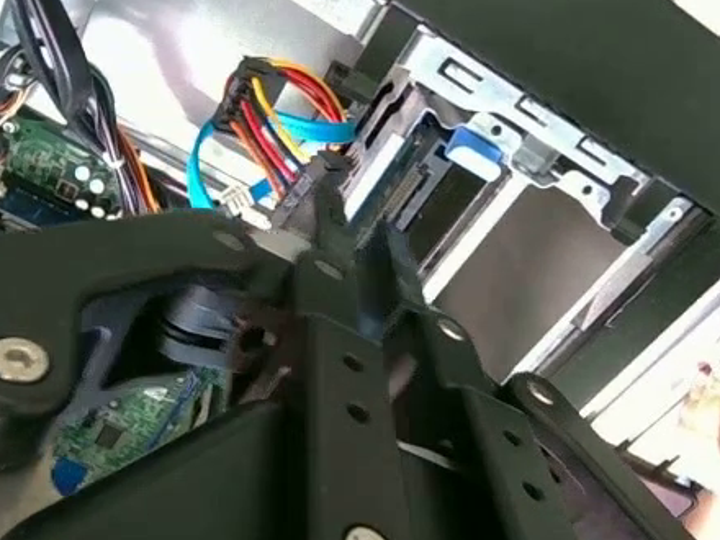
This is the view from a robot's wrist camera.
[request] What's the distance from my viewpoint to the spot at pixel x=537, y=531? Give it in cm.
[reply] About 7.9 centimeters
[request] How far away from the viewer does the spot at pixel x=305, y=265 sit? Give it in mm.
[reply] About 117 millimeters
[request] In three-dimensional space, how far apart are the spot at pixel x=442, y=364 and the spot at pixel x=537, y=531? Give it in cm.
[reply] About 3.9 centimeters
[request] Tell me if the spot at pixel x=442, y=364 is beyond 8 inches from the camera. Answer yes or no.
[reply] No
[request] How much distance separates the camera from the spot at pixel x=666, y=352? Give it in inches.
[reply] About 17.4 inches
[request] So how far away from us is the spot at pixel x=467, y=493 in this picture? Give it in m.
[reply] About 0.090 meters
